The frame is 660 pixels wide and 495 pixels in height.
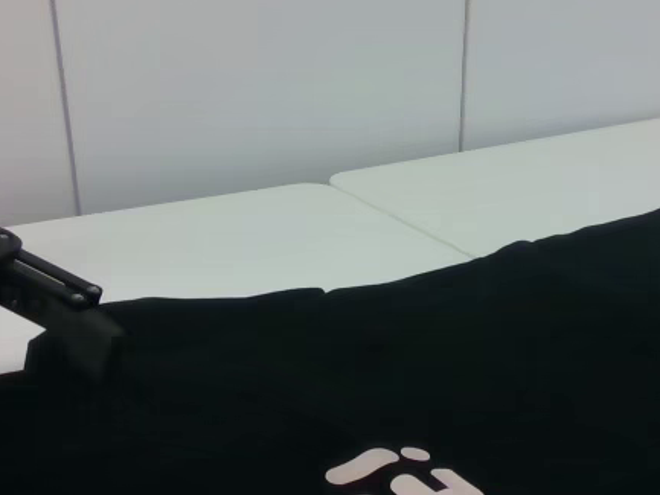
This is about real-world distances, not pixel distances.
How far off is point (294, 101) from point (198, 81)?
0.313 feet

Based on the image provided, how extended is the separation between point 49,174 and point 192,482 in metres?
0.452

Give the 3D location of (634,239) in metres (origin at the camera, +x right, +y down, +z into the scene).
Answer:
(0.232, -0.006, 0.696)

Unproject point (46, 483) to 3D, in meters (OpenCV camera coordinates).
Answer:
(-0.122, 0.102, 0.407)

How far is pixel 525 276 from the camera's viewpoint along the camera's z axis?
24.84 inches

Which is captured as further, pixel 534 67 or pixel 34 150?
pixel 534 67

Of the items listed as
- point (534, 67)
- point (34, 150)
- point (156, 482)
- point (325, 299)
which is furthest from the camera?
point (534, 67)

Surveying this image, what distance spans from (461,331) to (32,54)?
1.419 feet

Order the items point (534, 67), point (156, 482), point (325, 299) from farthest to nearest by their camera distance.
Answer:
point (534, 67)
point (325, 299)
point (156, 482)

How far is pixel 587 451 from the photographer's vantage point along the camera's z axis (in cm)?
43.2

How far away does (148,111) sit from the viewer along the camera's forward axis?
2.663ft

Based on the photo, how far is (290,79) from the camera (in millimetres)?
860

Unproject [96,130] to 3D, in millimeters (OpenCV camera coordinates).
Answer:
(-198, -100, 797)

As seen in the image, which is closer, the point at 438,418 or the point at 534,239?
the point at 438,418

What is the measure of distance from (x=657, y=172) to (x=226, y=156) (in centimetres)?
40.7

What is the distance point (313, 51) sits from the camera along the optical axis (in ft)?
2.820

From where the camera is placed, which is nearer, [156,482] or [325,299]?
[156,482]

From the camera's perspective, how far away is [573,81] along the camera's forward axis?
3.301ft

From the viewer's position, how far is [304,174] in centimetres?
89.7

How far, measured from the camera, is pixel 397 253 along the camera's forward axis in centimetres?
68.0

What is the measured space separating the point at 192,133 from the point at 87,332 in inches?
18.10

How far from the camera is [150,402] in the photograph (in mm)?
470

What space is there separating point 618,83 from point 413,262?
19.67 inches
